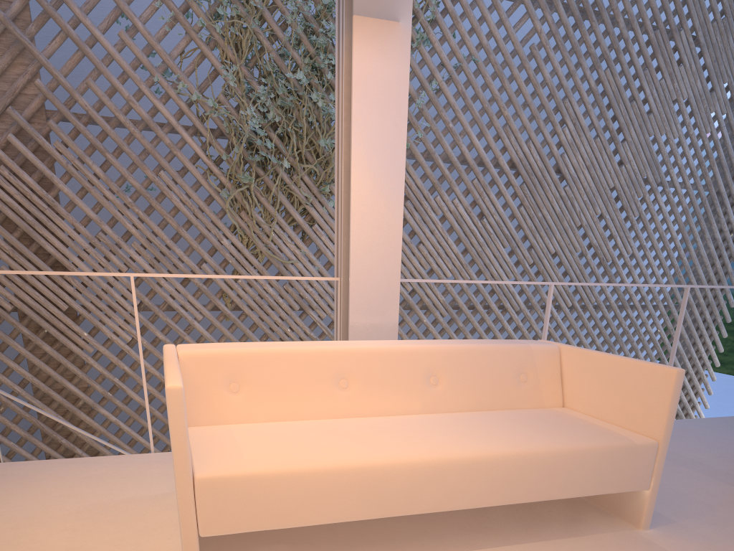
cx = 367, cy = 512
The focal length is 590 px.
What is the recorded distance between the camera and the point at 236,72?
8.69 feet

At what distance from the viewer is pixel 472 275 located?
138 inches

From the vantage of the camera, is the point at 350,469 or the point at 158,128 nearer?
the point at 350,469

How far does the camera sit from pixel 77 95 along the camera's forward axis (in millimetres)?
2453

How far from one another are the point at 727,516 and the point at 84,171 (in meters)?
2.80

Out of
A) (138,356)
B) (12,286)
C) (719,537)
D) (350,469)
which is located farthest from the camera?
(138,356)

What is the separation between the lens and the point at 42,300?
2.66m

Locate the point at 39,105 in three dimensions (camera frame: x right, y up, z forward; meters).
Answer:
(-1.37, 1.70, 2.46)

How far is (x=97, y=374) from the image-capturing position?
13.9 ft

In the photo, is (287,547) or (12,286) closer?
(287,547)

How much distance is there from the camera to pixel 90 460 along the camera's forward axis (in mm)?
1645

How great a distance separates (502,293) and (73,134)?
7.81 feet

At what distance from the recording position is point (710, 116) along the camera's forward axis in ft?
12.4

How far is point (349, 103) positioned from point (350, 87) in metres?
0.04

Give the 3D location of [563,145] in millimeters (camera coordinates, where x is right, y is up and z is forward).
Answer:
(1148, 2150, 3453)

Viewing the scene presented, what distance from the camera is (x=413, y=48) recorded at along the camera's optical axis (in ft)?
9.76

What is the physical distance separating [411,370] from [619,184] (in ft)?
10.7

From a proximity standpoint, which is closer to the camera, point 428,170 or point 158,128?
point 158,128

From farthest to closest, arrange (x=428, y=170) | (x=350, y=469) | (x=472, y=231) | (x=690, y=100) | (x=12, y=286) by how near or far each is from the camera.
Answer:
1. (x=690, y=100)
2. (x=472, y=231)
3. (x=428, y=170)
4. (x=12, y=286)
5. (x=350, y=469)

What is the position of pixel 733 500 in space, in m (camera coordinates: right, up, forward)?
(0.92, 0.03, 1.48)

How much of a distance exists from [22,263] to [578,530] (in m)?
2.62

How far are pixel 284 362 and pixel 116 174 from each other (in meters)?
3.47

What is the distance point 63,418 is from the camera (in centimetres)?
288
